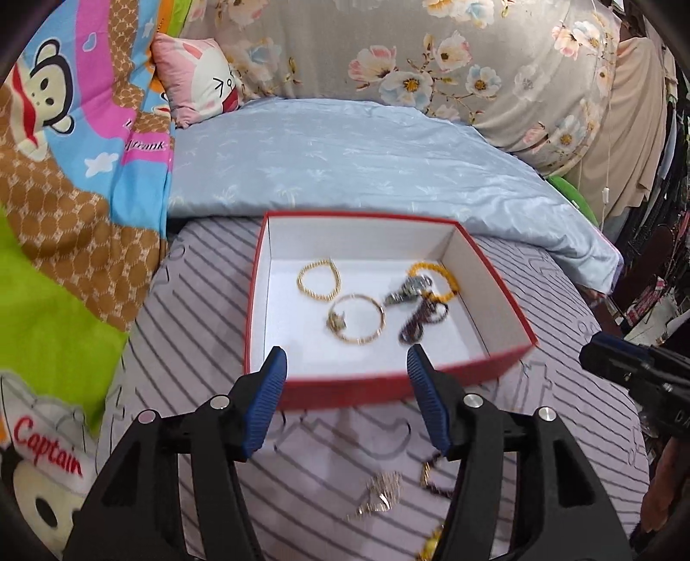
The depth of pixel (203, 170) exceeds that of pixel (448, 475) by 215 mm.
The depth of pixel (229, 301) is 247 mm.
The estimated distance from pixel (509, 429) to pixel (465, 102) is 1240 mm.
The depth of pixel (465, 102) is 869 mm.
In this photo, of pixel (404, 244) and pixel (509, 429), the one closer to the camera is pixel (509, 429).
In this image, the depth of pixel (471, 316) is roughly 275 mm.
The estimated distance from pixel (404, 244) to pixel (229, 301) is 208 mm.
